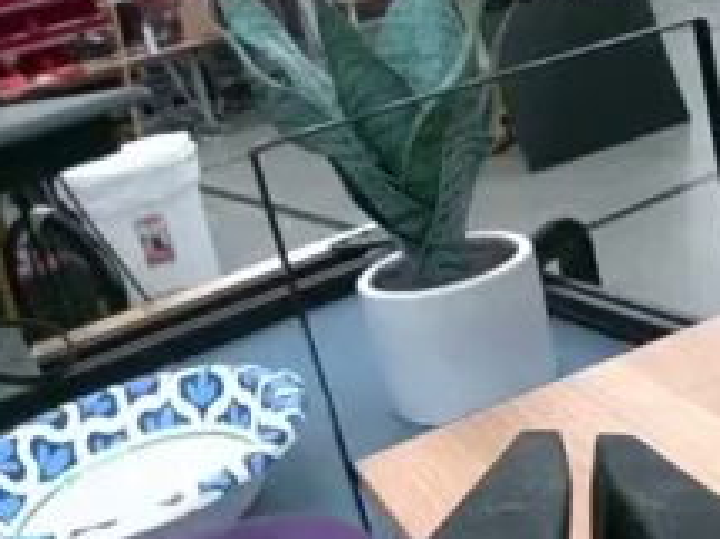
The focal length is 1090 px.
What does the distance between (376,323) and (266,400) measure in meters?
0.069

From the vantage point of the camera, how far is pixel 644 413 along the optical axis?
397 millimetres

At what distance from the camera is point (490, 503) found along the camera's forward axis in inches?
3.39

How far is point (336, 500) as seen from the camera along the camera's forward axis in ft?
1.660

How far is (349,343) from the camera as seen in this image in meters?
0.704

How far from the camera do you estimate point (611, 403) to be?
40.9 cm

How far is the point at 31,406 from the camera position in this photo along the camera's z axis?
2.492 ft

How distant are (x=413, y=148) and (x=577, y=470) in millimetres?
221

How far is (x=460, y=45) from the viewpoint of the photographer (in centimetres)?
54.3

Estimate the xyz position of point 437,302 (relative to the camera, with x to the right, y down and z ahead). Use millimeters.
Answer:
(39, 17, 536)

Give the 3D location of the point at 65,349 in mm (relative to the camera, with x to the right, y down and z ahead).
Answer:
(-206, 57, 796)

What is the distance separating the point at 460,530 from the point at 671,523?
16 mm

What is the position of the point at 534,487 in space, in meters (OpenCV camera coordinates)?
(0.014, 0.018, 0.088)

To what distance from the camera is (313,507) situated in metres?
0.509

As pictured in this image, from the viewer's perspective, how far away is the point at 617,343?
59.0 cm
